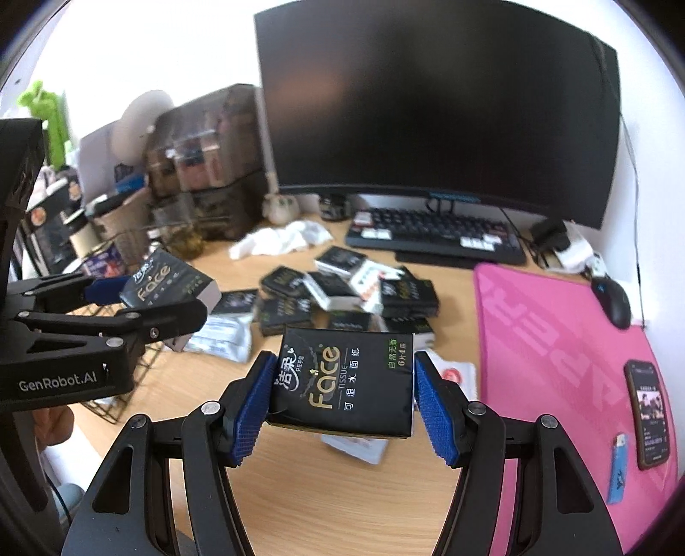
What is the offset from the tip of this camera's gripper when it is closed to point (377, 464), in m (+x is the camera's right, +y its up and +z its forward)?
(0.028, -0.105, 0.048)

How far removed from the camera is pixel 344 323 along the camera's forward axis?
0.278 meters

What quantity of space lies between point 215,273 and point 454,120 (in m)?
0.435

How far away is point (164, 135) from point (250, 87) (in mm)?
214

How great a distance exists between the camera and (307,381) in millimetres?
108

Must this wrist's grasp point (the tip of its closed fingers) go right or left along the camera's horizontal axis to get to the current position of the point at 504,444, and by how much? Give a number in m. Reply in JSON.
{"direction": "right", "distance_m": 0.046}

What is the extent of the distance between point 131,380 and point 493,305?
36.0 cm

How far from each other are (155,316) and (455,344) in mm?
273

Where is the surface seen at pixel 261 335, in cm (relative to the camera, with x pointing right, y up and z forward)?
(-9.5, -5.5, 30.1)

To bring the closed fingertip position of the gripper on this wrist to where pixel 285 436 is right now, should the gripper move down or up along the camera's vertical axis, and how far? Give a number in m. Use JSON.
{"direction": "down", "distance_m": 0.093}

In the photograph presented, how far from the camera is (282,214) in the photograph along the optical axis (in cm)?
53.4

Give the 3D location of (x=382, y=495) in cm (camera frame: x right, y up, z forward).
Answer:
(3.2, -15.9, 15.5)

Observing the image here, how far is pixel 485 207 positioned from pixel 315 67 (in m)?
0.399

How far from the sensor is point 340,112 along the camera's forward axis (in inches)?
11.92

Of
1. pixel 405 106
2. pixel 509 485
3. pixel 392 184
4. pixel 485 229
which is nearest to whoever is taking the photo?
pixel 509 485

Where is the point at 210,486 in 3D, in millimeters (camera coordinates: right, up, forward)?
(-31, -47, 43)

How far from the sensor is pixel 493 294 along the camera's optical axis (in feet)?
1.044

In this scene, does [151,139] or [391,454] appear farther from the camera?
[151,139]

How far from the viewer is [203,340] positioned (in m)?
0.268

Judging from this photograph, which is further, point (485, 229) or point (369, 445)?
point (485, 229)

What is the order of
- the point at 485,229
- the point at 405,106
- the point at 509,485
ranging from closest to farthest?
the point at 509,485 → the point at 405,106 → the point at 485,229

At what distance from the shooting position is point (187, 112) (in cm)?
39.6

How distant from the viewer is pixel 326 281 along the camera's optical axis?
326 mm

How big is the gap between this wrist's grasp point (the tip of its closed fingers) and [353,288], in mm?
219

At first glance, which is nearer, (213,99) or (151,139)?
(213,99)

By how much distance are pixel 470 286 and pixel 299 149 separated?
12.49 inches

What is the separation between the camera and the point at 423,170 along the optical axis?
32.6 centimetres
